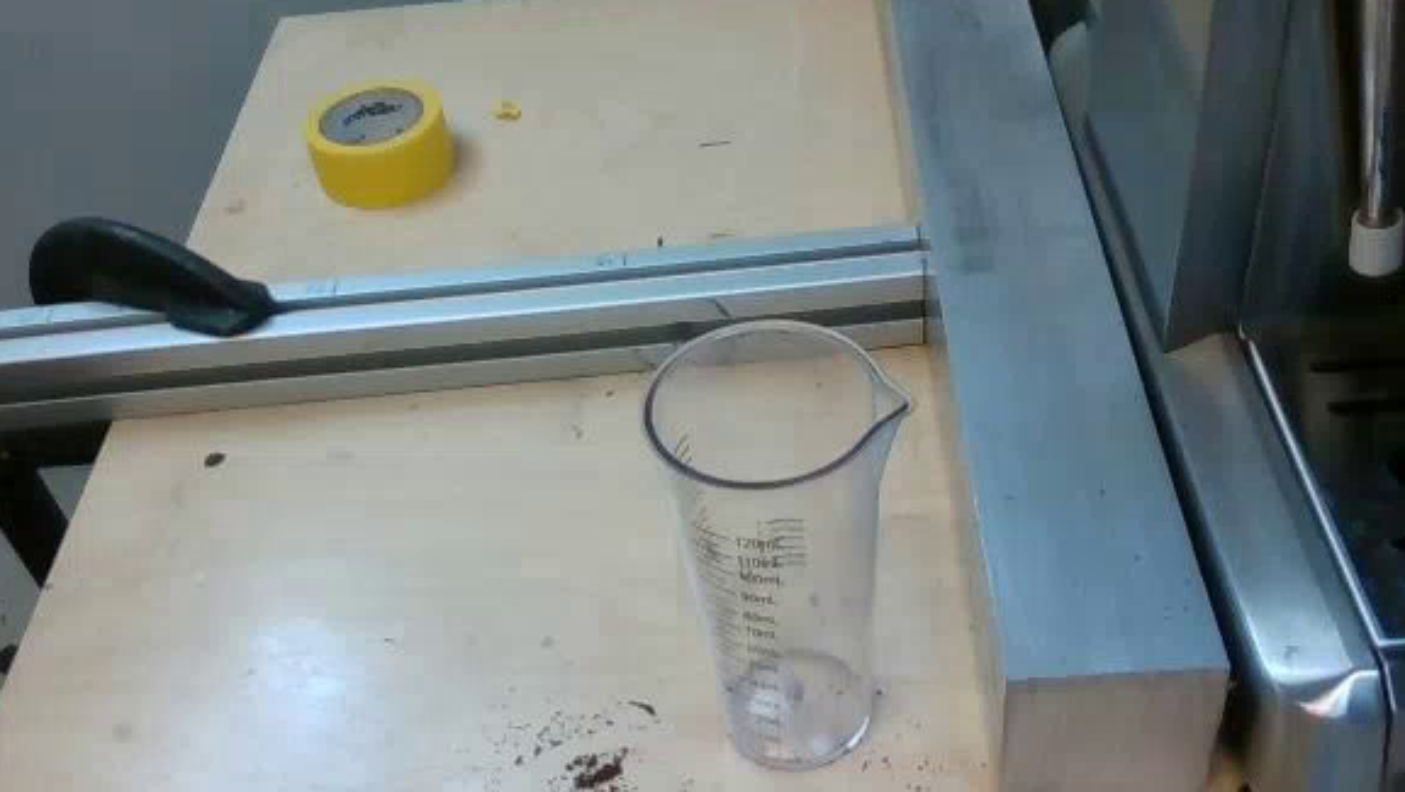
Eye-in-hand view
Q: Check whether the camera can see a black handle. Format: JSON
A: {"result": true}
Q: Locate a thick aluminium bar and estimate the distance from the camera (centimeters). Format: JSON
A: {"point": [1058, 393], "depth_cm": 40}
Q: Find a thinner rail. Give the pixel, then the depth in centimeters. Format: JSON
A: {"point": [424, 320], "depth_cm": 50}
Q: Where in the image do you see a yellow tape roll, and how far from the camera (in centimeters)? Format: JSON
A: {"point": [381, 142], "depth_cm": 59}
